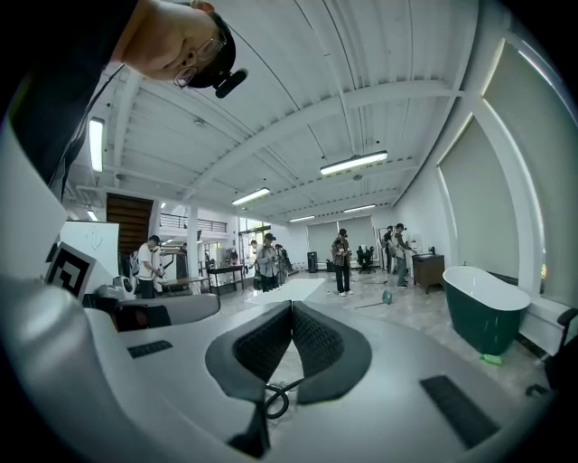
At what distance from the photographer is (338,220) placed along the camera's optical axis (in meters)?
5.32

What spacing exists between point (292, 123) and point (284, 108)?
8.75 inches

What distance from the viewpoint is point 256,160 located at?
2.38 m

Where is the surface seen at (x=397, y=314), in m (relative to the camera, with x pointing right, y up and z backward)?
(1.726, -1.314, -1.710)

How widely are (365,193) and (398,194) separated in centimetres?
117.4

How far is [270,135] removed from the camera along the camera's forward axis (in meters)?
1.63

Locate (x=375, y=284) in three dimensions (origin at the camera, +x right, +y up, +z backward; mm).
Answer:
(2445, -1488, -3536)

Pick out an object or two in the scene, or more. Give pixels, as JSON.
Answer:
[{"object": "hose", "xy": [272, 399]}]

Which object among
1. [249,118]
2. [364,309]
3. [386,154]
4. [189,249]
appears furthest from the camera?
[189,249]

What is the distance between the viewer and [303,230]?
5498mm

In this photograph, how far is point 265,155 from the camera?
2.25m

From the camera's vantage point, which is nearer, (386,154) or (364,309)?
(386,154)

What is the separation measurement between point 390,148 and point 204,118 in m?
3.16

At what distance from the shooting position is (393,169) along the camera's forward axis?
8.149 ft

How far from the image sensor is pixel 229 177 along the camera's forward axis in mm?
2833

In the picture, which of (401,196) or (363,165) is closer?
(363,165)

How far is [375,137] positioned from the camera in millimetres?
1816

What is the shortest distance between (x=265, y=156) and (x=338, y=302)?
3.31 m
